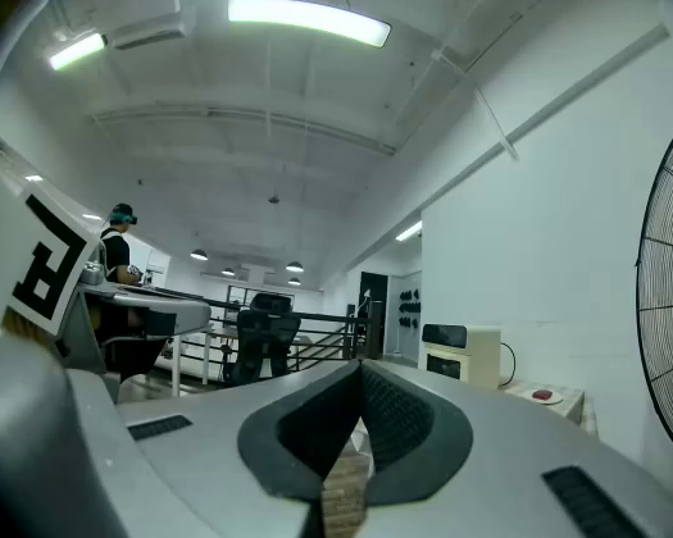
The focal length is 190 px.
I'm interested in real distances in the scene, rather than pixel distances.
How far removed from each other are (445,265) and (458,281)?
18.8 centimetres

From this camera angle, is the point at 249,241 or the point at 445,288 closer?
the point at 445,288

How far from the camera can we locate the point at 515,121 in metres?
0.660

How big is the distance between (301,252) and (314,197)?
2.917 m

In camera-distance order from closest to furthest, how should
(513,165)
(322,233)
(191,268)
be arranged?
(513,165)
(322,233)
(191,268)

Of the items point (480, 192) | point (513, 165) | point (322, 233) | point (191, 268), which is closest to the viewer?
point (513, 165)

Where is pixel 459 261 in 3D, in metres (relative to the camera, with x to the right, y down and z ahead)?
(0.843, -0.048, 1.171)

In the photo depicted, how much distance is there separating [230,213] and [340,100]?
4.269 metres

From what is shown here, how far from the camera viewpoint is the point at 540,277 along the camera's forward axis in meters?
0.613

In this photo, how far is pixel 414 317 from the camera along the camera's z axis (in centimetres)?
425.7

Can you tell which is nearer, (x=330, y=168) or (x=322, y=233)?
(x=330, y=168)

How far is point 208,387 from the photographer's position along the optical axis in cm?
168.7

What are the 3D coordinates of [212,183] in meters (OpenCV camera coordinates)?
(-2.768, -1.835, 3.778)

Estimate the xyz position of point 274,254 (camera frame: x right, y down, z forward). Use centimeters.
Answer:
(-217.8, -51.5, 680.2)

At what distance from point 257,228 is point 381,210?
14.166 feet

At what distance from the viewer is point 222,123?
7.888 feet

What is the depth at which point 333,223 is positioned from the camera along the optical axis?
5.131 metres

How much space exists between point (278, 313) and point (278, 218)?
414.5cm

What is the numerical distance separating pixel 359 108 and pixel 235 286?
6.336m

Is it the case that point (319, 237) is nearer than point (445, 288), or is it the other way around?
point (445, 288)

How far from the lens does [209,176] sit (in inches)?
139.71

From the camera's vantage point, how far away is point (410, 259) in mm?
4902

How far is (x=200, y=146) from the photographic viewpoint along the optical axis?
2812mm
